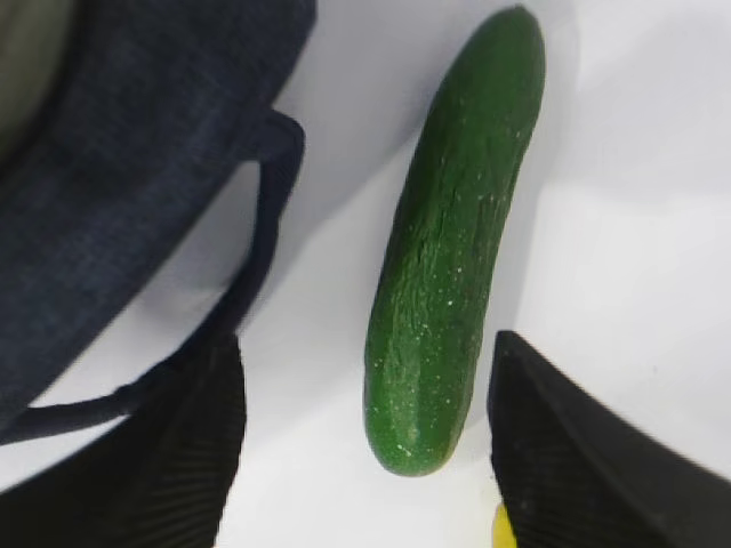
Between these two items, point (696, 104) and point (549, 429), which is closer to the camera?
point (549, 429)

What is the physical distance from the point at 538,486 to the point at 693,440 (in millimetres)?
191

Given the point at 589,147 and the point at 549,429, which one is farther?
the point at 589,147

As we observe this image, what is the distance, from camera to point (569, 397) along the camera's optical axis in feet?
0.300

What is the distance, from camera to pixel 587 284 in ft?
0.837

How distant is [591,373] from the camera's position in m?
0.252

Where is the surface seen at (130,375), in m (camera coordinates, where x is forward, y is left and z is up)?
(0.302, 0.127, -0.065)

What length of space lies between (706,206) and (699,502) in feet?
0.723

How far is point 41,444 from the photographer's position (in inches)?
12.14

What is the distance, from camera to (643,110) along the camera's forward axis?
25.7cm

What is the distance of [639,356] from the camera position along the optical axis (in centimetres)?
24.8

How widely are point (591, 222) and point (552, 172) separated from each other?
29 millimetres

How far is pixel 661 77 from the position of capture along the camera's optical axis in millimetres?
257

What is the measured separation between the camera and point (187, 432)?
0.085 m

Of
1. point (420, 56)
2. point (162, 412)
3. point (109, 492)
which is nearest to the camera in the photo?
point (109, 492)

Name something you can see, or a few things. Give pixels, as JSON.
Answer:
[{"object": "cucumber", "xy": [451, 244]}]

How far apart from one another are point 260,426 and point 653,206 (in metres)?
0.215

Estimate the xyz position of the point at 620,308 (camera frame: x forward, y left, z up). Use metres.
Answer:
(0.251, -0.112, -0.025)
